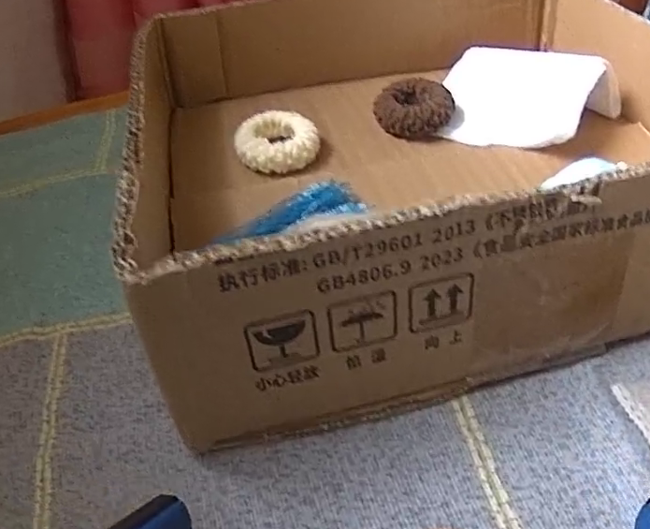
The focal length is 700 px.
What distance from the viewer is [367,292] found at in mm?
198

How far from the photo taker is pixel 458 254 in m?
0.197

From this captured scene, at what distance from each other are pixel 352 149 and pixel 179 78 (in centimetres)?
12.2

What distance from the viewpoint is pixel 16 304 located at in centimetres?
29.7

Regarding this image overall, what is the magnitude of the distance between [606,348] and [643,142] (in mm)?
137

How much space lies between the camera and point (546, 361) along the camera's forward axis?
23.8 cm

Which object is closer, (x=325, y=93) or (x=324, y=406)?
(x=324, y=406)

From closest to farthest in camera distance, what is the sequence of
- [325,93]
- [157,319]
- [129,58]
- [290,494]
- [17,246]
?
[157,319] < [290,494] < [17,246] < [325,93] < [129,58]

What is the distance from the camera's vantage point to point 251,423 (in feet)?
0.722

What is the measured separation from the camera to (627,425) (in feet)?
0.717

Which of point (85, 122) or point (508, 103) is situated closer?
point (508, 103)

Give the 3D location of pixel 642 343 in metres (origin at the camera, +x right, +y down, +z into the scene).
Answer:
(0.122, 0.029, 0.249)

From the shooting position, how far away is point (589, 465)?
209 millimetres

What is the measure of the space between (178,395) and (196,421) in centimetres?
1.4

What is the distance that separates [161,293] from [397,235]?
0.065 metres

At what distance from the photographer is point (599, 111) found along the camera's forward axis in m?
0.358

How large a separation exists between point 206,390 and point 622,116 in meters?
0.279

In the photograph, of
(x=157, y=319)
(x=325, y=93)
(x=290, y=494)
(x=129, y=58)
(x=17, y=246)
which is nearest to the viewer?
(x=157, y=319)

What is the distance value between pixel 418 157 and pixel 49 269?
0.596ft

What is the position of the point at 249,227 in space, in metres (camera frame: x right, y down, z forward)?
(-0.031, -0.015, 0.286)

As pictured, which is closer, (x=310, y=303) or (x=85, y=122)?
(x=310, y=303)

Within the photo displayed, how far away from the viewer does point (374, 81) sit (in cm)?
42.1

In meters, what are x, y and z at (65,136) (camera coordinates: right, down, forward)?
(-0.166, -0.083, 0.420)
